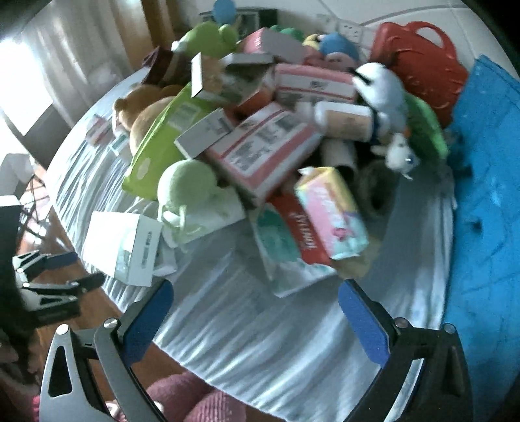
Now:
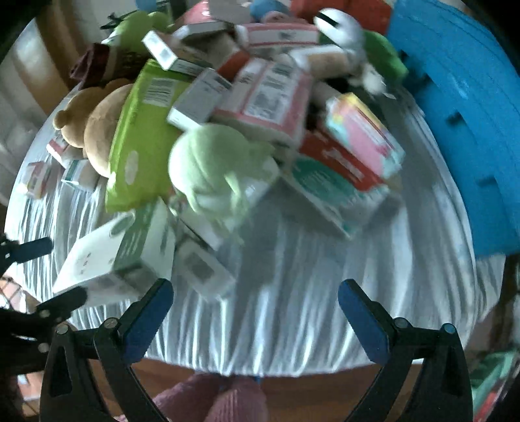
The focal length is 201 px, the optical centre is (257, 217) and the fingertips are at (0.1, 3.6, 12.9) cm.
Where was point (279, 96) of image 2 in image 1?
[261, 150]
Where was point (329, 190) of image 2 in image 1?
[276, 247]
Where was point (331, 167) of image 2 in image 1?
[290, 227]
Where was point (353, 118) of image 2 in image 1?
[317, 192]
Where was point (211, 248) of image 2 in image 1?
[170, 247]
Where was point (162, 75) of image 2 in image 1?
[191, 101]
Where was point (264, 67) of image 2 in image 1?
[271, 116]
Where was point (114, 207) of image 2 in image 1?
[127, 188]
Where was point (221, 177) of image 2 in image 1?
[178, 205]
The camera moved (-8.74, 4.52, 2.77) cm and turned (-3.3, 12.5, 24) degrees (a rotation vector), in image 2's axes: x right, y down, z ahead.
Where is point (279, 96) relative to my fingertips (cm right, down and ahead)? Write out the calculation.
Same point in image 1: (261, 150)
Lens distortion: large, but it mostly cancels out here
Without the rotation = (261, 150) rotated by (3.3, -12.5, -24) degrees = (185, 148)
Disparity in x = 185 − 279 = -94 px
Pixels from centre = 185 − 257 = -72 px
Depth = (focal length × move right − pixels from centre × move ahead) / disparity = (201 × (-8.74) − (-72) × 2.77) / (-94) = (-1756.74 − (-199.44)) / (-94) = -1557.3 / (-94) = 16.6 cm
Right of the camera ≈ 2.0 cm
Down from the camera ≈ -11.5 cm
From the fingertips = (right, down, depth) − fingertips = (2.0, -11.5, 16.6) − (0.1, 3.6, 12.9) = (1.9, -15.1, 3.7) cm
Between the fingers? no
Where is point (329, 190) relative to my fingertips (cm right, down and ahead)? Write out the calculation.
Same point in image 1: (276, 247)
Lens distortion: small
Without the rotation = (276, 247) rotated by (3.3, -12.5, -24) degrees = (241, 234)
Disparity in x = 241 − 329 = -88 px
Pixels from centre = 241 − 257 = -16 px
Depth = (focal length × move right − pixels from centre × move ahead) / disparity = (201 × (-8.74) − (-16) × 2.77) / (-88) = (-1756.74 − (-44.32)) / (-88) = -1712.42 / (-88) = 19.5 cm
Right of the camera ≈ 7.3 cm
Down from the camera ≈ -2.7 cm
From the fingertips = (right, down, depth) − fingertips = (7.3, -2.7, 19.5) − (0.1, 3.6, 12.9) = (7.2, -6.3, 6.6) cm
Between the fingers? no
